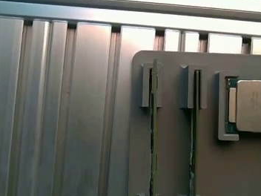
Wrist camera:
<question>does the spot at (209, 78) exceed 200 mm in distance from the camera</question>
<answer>yes</answer>
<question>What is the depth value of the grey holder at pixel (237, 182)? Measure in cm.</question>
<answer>approx. 24.9 cm</answer>
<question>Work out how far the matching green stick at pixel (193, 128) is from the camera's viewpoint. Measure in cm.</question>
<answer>approx. 23.6 cm</answer>
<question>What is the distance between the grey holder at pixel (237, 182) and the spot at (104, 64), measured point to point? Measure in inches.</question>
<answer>approx. 6.1 in</answer>
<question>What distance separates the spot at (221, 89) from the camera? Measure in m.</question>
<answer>approx. 0.242 m</answer>
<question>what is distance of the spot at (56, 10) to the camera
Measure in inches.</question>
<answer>approx. 10.5 in</answer>
